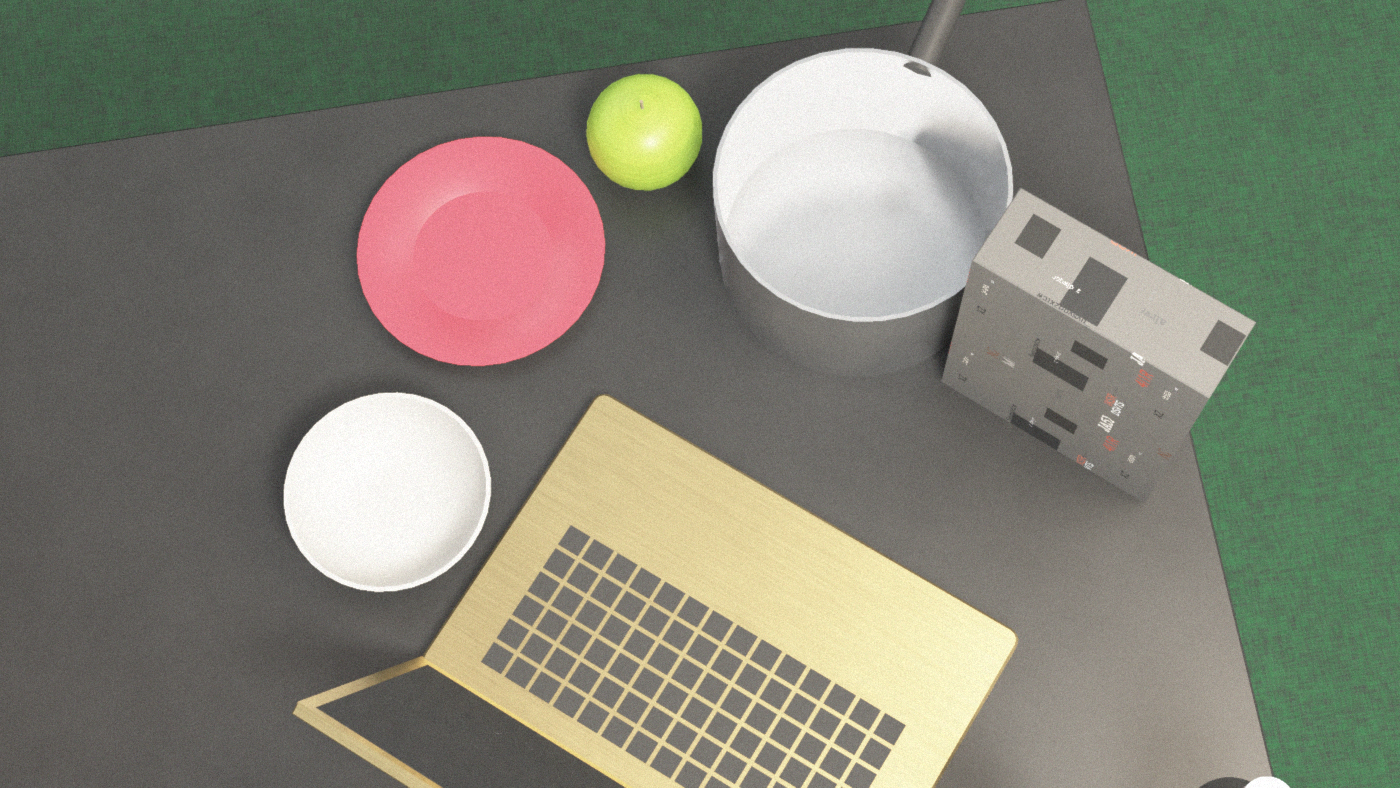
At what distance from the camera does the box located at (1088, 344) appear in metres? Leave out the unit. Answer: 1.3
Checking: how far is the pot located at (858, 203) from my camera right now in metres? Leave out the unit. Answer: 1.6
The plate located at (480, 251) to the pot located at (858, 203), how far in metres? Leave out the unit. Answer: 0.3
Going by depth from the camera, is the spot at pixel (1142, 689) the nearer one relative to the spot at pixel (748, 38)? Reply YES or NO. Answer: YES
I need to know: is the spot at pixel (374, 444) nearer the camera than the spot at pixel (1211, 451) is? Reply YES or NO. Answer: YES
